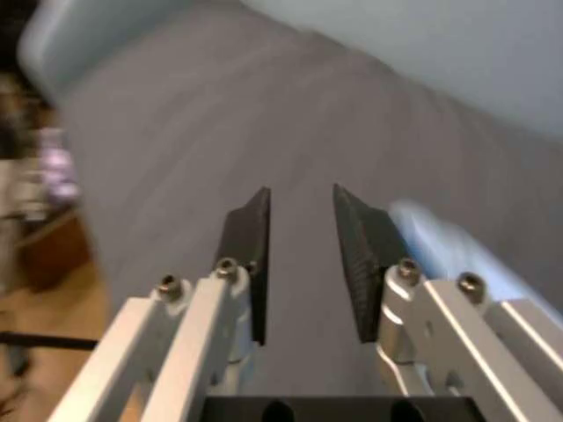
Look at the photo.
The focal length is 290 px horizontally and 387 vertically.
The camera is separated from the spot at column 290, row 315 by 30.8 cm.
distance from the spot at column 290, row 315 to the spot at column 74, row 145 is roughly 53.9 cm
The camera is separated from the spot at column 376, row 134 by 40.6 cm.
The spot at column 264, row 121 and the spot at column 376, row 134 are 18.3 cm apart.
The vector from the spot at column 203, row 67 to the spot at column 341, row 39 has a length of 30.2 cm.
